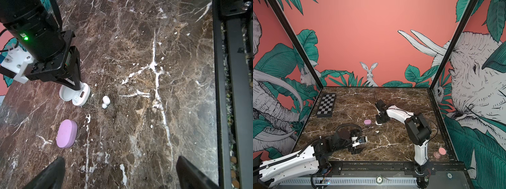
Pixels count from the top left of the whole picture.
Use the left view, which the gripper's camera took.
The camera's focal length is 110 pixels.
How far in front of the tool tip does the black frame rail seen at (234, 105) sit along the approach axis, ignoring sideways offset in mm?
Still 92 mm.
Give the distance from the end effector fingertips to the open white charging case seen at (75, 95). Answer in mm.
About 236 mm from the open white charging case seen at (75, 95).
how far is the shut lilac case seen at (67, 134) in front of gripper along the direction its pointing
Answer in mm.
About 135 mm along the axis.
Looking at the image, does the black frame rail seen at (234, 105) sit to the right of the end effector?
Yes
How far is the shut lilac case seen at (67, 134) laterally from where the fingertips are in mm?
115 mm to the left, roughly.
